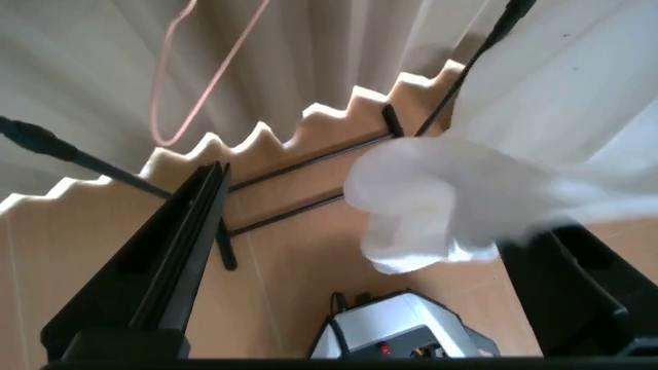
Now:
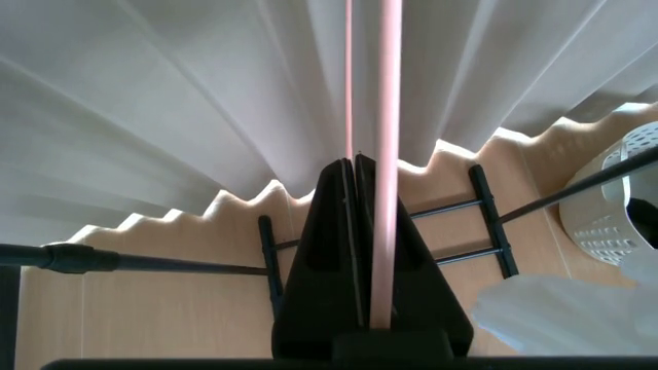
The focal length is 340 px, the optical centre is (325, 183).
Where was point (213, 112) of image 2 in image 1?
[143, 48]
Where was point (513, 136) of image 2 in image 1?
[415, 79]
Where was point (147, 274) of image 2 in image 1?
[87, 238]
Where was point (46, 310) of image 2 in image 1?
out of view
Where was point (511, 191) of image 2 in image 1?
[417, 126]
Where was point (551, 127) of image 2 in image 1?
[444, 70]
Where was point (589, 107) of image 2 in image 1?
[467, 49]
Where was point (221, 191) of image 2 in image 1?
[157, 149]
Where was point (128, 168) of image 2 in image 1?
[58, 114]
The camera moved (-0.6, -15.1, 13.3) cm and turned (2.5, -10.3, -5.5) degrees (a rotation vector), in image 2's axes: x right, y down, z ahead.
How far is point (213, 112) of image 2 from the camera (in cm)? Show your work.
Match in image 1: (143, 48)
Lens distortion: small
Corrected for the turn = (143, 48) rotated by (-2.5, 10.3, 5.5) degrees = (229, 61)
Parallax in y = 61 - 112 = -51 px
Pixels from centre = 61 - 183 = -122 px
Depth = (focal length * move down - pixels from centre * move ahead) / parallax = (340 * (-15.1) - (-122) * 13.3) / (-51) = (-5134 - (-1622.6)) / (-51) = -3511.4 / (-51) = 68.9 cm
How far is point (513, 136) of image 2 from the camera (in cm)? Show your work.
Match in image 1: (415, 79)
Lens distortion: small
Corrected for the turn = (415, 79) rotated by (-2.5, 10.3, 5.5) degrees = (493, 101)
Parallax in y = 101 - 136 = -35 px
Pixels from centre = 101 - 183 = -82 px
Depth = (focal length * move down - pixels from centre * move ahead) / parallax = (340 * (-15.1) - (-82) * 13.3) / (-35) = (-5134 - (-1090.6)) / (-35) = -4043.4 / (-35) = 115.5 cm
